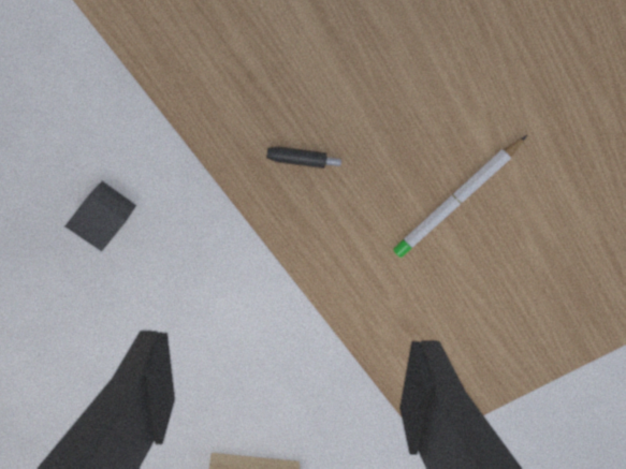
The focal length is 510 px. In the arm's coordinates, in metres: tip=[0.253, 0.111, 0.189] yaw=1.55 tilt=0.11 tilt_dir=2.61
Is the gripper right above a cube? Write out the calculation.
Cube: at (101, 216)
Spot straight below the gripper: (276, 142)
Error right in the image ≈ -0.115 m
Error up in the image ≈ -0.043 m
Image right, in the arm's axes = (cos(yaw), sin(yaw)) = (cos(1.55), sin(1.55)) = (0.021, 1.000)
Image up, in the arm's axes = (-sin(yaw), cos(yaw)) = (-1.000, 0.021)
Move = error right × image right + error up × image up = -0.115 × (0.021, 1.000) + (-0.043) × (-1.000, 0.021) = (0.041, -0.116) m
New position = tip + move = (0.253, 0.111) + (0.041, -0.116) = (0.294, -0.005) m
Distance to move = √(0.041² + (-0.116)²) = 0.123 m
Lined up (within 0.02 m)? 0.123 ≥ 0.02, so no
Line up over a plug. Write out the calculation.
Plug: at (301, 157)
Spot straight below the gripper: (276, 142)
Error right in the image ≈ 0.016 m
Error up in the image ≈ -0.007 m
Image right, in the arm's axes = (cos(yaw), sin(yaw)) = (cos(1.55), sin(1.55)) = (0.021, 1.000)
Image up, in the arm's axes = (-sin(yaw), cos(yaw)) = (-1.000, 0.021)
Move = error right × image right + error up × image up = 0.016 × (0.021, 1.000) + (-0.007) × (-1.000, 0.021) = (0.007, 0.016) m
New position = tip + move = (0.253, 0.111) + (0.007, 0.016) = (0.260, 0.127) m
Distance to move = √(0.007² + 0.016²) = 0.017 m
Lined up before the move (within 0.02 m)? 0.017 < 0.02, so yes
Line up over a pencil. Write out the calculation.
Pencil: at (457, 198)
Spot straight below the gripper: (276, 142)
Error right in the image ≈ 0.127 m
Error up in the image ≈ -0.035 m
Image right, in the arm's axes = (cos(yaw), sin(yaw)) = (cos(1.55), sin(1.55)) = (0.021, 1.000)
Image up, in the arm's axes = (-sin(yaw), cos(yaw)) = (-1.000, 0.021)
Move = error right × image right + error up × image up = 0.127 × (0.021, 1.000) + (-0.035) × (-1.000, 0.021) = (0.038, 0.126) m
New position = tip + move = (0.253, 0.111) + (0.038, 0.126) = (0.291, 0.237) m
Distance to move = √(0.038² + 0.126²) = 0.132 m
Lined up before the move (within 0.02 m)? 0.132 ≥ 0.02, so no
